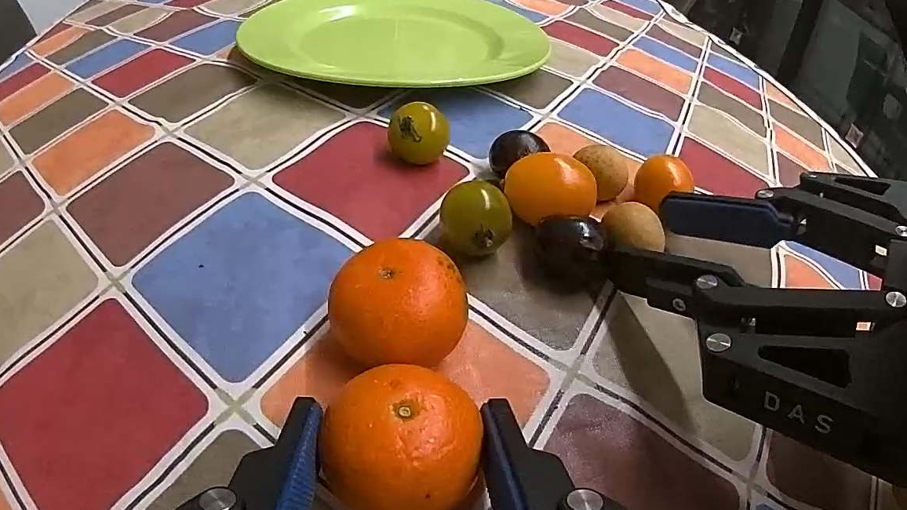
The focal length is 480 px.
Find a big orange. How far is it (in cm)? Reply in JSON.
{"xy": [398, 440], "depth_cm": 9.6}
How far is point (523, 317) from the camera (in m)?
0.16
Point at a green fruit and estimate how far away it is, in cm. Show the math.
Position in the image: (477, 220)
Opposite edges: (465, 181), (486, 254)
Span in pixels = sqrt((486 - 465)^2 + (254 - 181)^2) = 76 px
Real span ≈ 2.8 cm
Depth = focal length * real span / span in pixels = 480 * 2.8 / 76 = 17.7 cm
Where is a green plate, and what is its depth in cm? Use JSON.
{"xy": [395, 36], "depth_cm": 32.5}
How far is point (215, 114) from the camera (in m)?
0.25
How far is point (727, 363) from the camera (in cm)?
9.6
